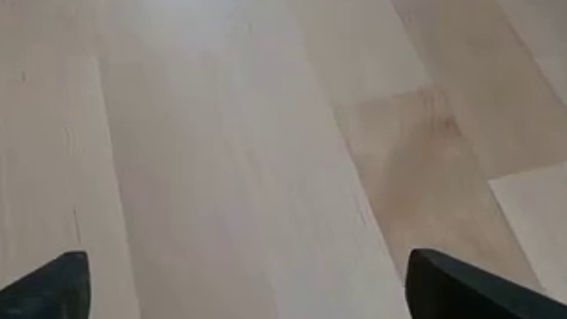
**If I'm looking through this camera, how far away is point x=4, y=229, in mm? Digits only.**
207

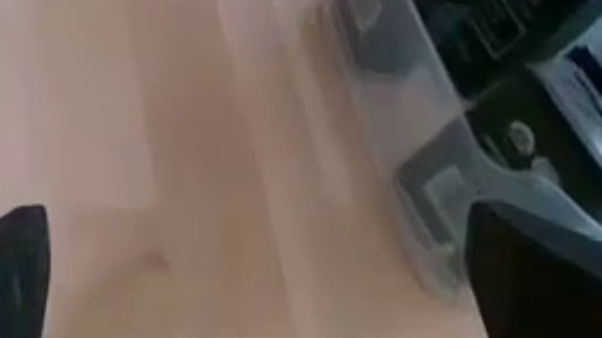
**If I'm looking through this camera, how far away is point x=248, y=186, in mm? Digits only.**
304

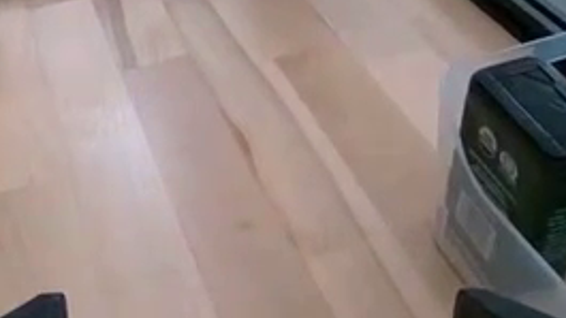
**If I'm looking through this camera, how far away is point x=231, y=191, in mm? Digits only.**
365

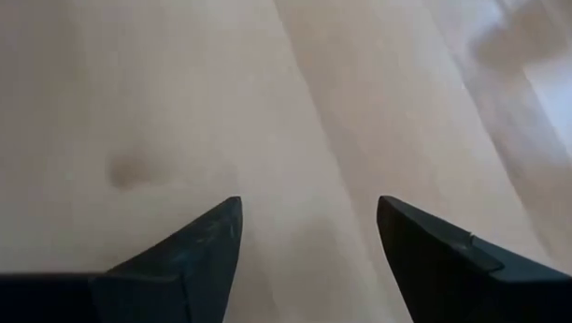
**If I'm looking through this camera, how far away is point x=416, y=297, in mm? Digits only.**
84

